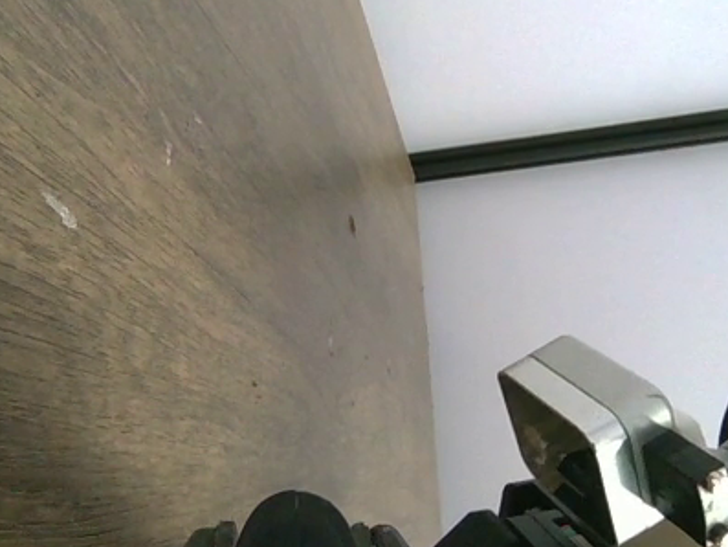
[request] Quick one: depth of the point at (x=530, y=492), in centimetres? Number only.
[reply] 24.5
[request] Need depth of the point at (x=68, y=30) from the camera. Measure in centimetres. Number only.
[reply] 12.2
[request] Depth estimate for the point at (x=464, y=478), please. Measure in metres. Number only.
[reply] 0.796
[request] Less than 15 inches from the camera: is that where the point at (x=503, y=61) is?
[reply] no
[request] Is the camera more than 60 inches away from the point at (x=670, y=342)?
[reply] no
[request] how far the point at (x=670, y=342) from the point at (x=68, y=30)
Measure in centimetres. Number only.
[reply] 79.4
